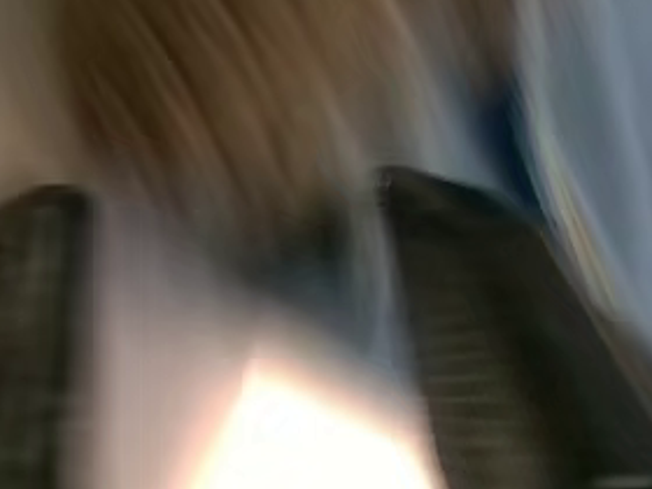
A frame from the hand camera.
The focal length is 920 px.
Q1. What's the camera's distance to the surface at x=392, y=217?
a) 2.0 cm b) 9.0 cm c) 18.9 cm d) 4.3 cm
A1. b

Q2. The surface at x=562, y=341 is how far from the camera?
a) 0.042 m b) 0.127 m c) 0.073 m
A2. c

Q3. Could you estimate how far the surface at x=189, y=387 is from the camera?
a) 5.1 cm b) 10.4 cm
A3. b

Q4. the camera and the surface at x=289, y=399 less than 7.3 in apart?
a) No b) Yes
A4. b

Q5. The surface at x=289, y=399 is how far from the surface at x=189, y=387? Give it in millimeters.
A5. 13 mm

